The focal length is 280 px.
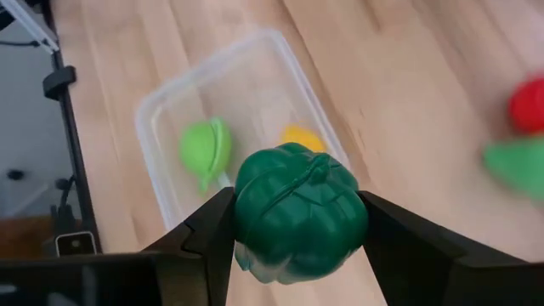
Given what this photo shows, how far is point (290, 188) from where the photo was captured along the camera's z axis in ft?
0.277

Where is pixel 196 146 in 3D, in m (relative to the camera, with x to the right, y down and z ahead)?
(-0.075, -0.010, 0.284)

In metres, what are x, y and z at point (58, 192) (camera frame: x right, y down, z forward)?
(-0.278, 0.048, 0.360)

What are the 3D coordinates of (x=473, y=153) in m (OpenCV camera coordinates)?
(0.184, -0.002, 0.249)

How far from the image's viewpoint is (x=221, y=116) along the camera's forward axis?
1.072 ft

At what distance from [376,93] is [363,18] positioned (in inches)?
3.39

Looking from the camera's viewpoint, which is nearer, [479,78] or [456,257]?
[456,257]

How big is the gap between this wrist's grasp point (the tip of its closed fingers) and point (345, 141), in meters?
0.189

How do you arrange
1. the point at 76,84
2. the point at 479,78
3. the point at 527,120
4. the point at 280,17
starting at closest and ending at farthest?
the point at 527,120 < the point at 479,78 < the point at 280,17 < the point at 76,84

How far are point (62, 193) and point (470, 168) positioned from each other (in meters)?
0.468

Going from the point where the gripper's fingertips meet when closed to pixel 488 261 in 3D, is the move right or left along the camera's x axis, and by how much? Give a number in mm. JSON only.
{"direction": "right", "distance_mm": 36}

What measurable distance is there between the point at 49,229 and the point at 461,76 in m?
0.480

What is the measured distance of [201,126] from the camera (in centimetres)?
28.6

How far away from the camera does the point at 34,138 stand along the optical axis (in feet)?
1.372

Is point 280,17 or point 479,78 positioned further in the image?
point 280,17

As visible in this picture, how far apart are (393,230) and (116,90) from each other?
407mm

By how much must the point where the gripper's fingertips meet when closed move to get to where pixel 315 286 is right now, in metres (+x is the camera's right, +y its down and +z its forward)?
(0.034, 0.110, 0.161)

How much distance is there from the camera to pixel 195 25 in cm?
36.0

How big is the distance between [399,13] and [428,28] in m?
0.034

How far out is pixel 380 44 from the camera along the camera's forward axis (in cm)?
28.7

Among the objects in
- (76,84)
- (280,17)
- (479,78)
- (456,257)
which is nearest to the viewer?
(456,257)

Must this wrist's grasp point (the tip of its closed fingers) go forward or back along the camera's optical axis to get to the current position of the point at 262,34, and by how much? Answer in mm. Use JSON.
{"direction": "forward", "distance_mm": 144}

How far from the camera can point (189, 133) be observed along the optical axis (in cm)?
28.9

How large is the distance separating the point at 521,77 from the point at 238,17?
300 mm

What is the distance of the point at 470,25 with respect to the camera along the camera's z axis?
265 mm

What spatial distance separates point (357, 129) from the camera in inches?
11.09
